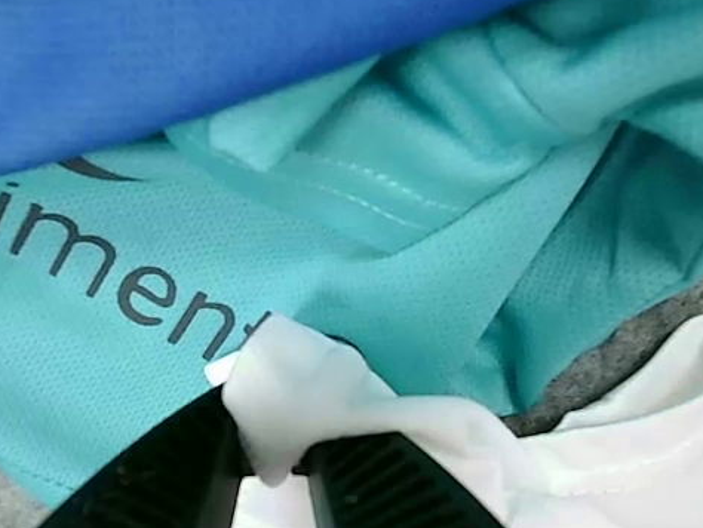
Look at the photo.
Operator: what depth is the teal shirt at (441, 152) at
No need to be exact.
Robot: 106 millimeters
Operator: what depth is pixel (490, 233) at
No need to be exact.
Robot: 118 millimeters
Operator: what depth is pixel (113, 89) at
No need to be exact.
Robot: 84 millimeters
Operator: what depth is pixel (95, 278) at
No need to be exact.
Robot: 135 millimeters
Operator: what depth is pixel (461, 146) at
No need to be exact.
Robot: 107 millimeters
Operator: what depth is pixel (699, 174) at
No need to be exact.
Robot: 101 millimeters
